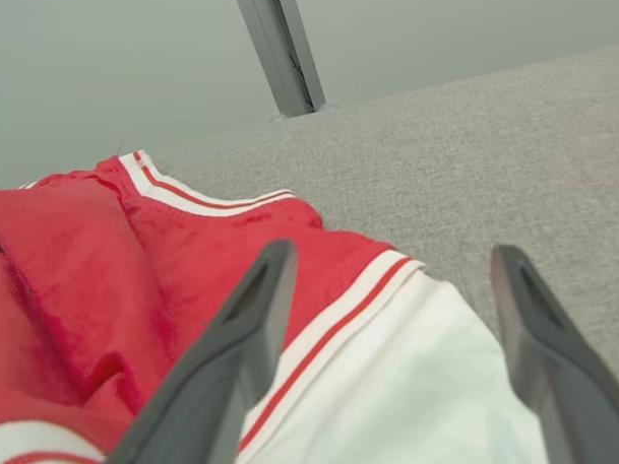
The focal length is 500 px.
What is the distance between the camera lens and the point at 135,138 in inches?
27.52

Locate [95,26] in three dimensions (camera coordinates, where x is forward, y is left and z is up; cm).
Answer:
(61.7, 24.4, 23.7)

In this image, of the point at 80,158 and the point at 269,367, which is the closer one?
the point at 269,367

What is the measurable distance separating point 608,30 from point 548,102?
0.39 meters

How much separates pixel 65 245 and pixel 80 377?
0.06 m

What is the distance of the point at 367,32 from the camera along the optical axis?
0.58 meters

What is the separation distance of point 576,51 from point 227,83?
0.43 m

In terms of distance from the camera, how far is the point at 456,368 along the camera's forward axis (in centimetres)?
13.5

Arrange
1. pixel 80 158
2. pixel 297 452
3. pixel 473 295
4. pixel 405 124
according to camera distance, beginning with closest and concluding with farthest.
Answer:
pixel 297 452 < pixel 473 295 < pixel 405 124 < pixel 80 158

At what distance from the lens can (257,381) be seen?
0.09 metres

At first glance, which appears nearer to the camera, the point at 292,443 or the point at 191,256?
the point at 292,443

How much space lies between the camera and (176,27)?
607 mm

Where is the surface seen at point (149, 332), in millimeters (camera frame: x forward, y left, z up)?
(179, 53, -34)

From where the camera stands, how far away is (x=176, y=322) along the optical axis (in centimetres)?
19.1

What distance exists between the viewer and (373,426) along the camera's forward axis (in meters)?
0.13

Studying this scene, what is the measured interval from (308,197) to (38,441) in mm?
164

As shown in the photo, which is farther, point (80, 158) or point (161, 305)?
point (80, 158)

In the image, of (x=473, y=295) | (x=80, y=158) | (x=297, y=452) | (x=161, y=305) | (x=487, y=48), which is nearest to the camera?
(x=297, y=452)

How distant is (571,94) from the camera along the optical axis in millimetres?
268

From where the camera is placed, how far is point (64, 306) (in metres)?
0.19

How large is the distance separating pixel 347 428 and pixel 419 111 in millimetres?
228

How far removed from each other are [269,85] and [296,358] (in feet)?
1.74

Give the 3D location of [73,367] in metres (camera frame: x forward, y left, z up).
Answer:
(0.172, 0.074, -0.043)
